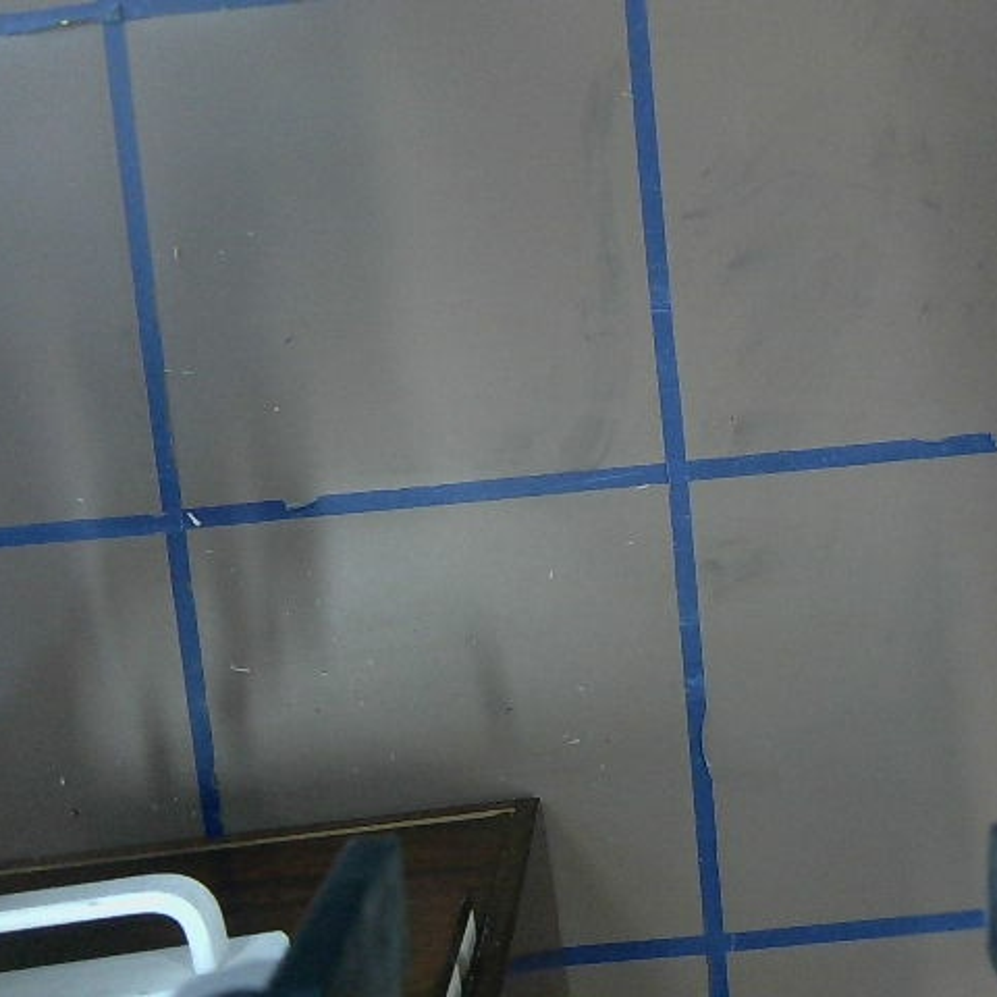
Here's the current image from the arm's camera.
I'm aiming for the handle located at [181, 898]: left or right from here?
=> Left
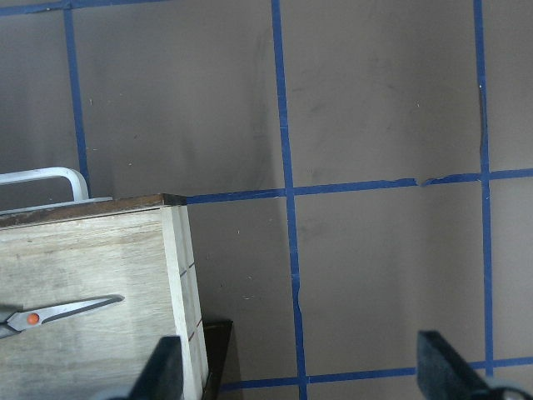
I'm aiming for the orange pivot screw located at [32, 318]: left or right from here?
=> Left
